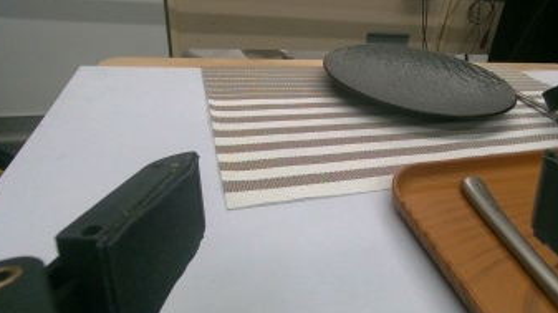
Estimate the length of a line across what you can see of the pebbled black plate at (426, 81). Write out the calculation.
Real span ≈ 20.2 cm
Opposite edges: (323, 59), (514, 102)
Span in pixels = √((514 - 323)² + (102 - 59)²) = 196 px
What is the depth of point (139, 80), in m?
0.345
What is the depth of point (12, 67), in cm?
115.2
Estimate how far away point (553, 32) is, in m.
1.396
